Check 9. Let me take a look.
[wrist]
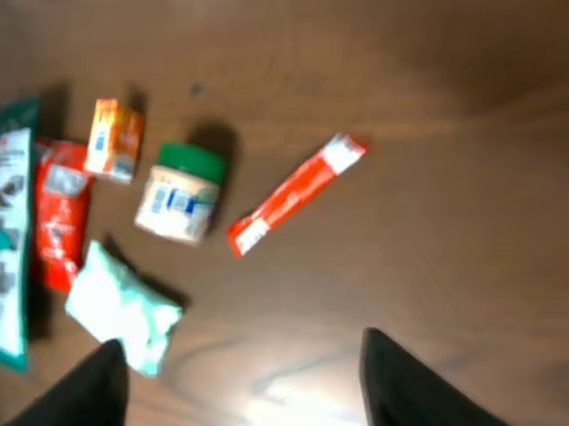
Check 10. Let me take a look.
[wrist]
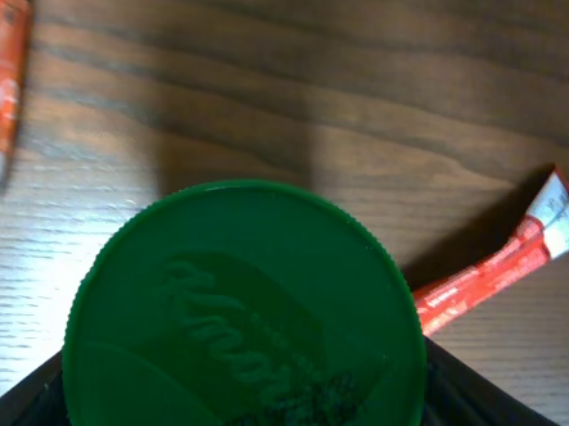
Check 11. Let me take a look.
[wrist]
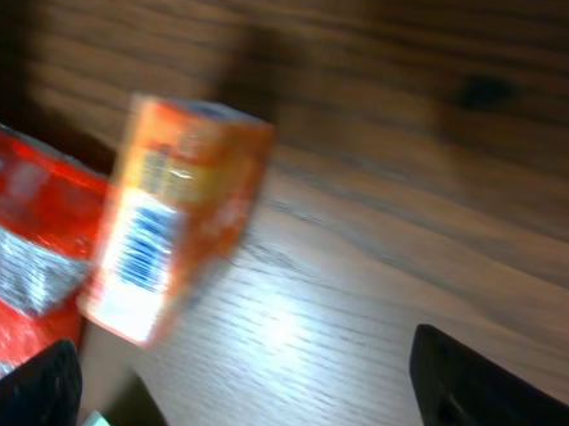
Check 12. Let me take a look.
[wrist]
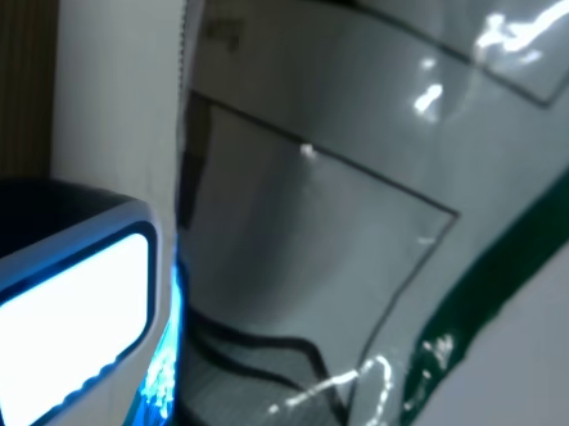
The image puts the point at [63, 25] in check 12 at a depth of 21.5 centimetres.
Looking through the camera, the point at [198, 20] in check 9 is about 44.1 centimetres away.
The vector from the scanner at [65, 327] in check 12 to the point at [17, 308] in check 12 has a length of 2.5 centimetres.
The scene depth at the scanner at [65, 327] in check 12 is 14.1 centimetres.
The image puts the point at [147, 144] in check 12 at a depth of 22.7 centimetres.
